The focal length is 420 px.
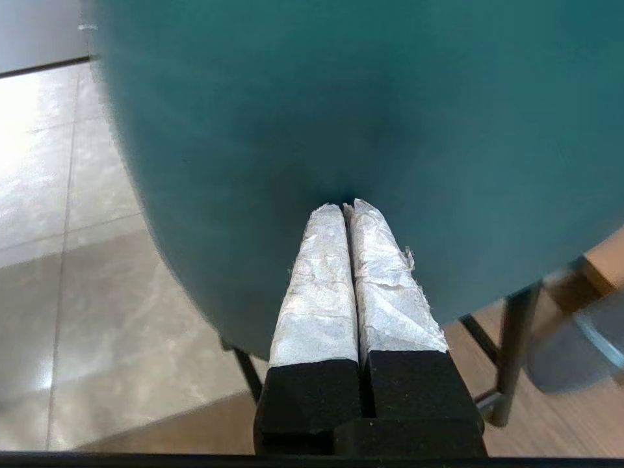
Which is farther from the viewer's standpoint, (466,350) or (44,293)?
(44,293)

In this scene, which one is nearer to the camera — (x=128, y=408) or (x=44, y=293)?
(x=128, y=408)

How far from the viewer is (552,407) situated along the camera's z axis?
81.4 cm

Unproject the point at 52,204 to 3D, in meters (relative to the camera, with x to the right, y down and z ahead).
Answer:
(-0.787, -0.090, 1.270)

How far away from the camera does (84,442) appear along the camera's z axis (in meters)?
0.78

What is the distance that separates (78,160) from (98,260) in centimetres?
49.4

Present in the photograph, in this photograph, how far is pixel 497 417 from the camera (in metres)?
0.74

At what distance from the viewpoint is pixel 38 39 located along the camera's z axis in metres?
1.82

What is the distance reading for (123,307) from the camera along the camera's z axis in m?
1.00

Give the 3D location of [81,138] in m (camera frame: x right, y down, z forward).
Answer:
(-0.822, -0.340, 1.500)

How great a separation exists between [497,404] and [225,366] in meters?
0.53

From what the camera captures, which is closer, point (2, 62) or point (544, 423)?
point (544, 423)

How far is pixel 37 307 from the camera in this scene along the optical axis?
3.319ft

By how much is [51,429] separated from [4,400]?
135 millimetres

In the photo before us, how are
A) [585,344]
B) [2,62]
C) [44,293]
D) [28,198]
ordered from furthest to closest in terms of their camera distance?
1. [2,62]
2. [28,198]
3. [44,293]
4. [585,344]

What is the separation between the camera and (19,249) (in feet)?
3.75

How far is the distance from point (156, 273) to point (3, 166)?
0.80 m

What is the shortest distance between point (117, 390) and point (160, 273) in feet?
1.00

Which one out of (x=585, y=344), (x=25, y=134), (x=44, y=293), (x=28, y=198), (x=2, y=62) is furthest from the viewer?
(x=2, y=62)

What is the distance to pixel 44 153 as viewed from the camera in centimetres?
145.1

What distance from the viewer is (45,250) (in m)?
1.14

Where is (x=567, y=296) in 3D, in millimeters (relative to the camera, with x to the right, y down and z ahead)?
(598, 145, 989)

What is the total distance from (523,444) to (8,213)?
57.05 inches
